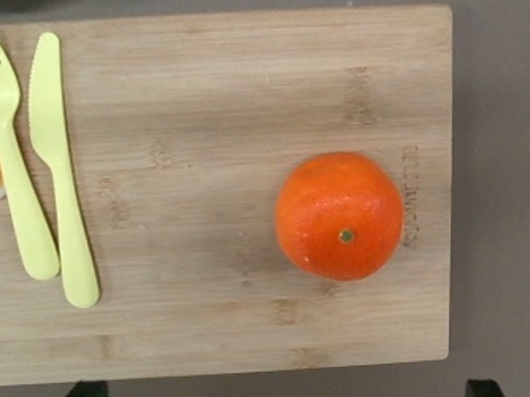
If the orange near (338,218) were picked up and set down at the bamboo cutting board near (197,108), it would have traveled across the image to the left.
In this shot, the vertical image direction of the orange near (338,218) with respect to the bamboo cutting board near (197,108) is down.
